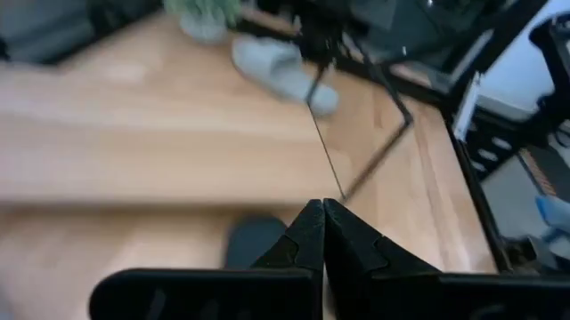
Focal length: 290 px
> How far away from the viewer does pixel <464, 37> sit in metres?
The picture puts pixel <464, 37> at a depth of 0.627 meters.
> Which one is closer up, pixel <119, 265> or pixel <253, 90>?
In this photo, of pixel <119, 265> and pixel <253, 90>, the one closer to the camera is pixel <119, 265>.
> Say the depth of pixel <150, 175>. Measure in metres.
Pixel <150, 175> sits 0.304 meters from the camera.
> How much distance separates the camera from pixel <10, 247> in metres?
The camera sees pixel <10, 247> at a depth of 0.259 meters.
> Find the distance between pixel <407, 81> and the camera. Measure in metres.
Pixel <407, 81> has a depth from the camera of 0.756 meters.
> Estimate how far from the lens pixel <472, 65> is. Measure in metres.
Relative to the camera, pixel <472, 65> sits at a depth of 0.663 meters.
